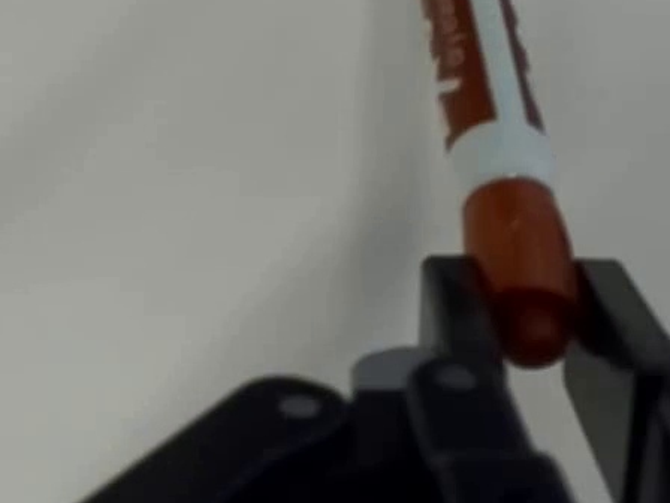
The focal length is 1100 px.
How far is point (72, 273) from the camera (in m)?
0.242
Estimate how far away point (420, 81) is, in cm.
27.2
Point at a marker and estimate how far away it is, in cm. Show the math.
Location: (494, 120)
Endpoints: (443, 116), (532, 97)
Size in pixels = √((532 − 443)² + (116 − 97)²) = 91 px
True size ≈ 1.6 cm
Distance from the camera = focal length × true size / size in pixels = 1100 × 1.6 / 91 = 19.3 cm
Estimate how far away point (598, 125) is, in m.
0.291
